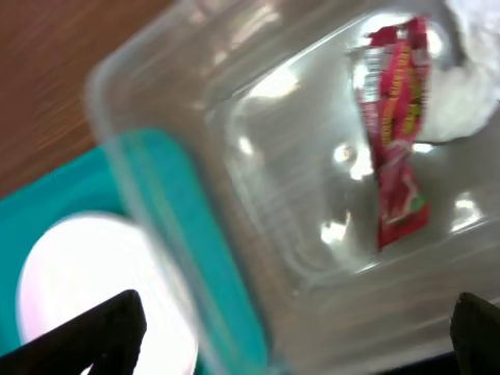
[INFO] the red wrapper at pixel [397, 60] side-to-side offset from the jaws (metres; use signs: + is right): +0.058
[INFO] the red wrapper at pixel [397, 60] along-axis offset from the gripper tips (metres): 0.135
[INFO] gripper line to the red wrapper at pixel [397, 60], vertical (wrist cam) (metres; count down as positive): -0.056
